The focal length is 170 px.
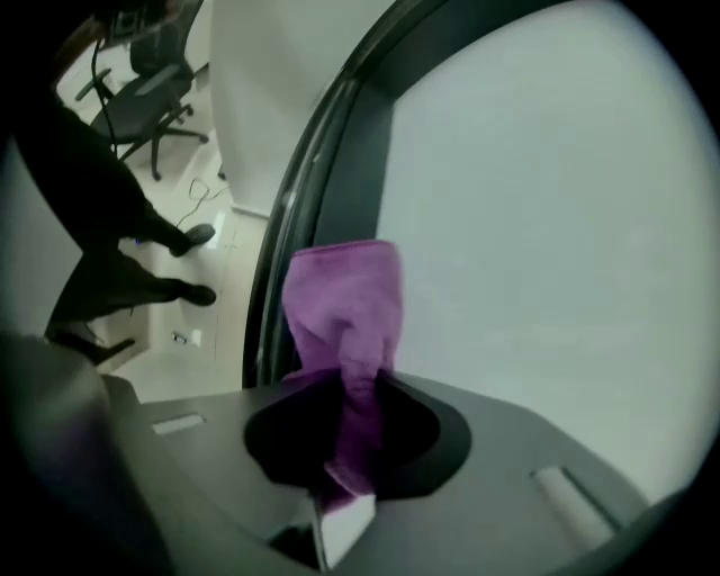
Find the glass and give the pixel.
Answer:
(540, 226)

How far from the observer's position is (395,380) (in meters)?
0.081

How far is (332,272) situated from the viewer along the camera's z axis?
10.9 centimetres

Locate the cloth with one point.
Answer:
(343,303)
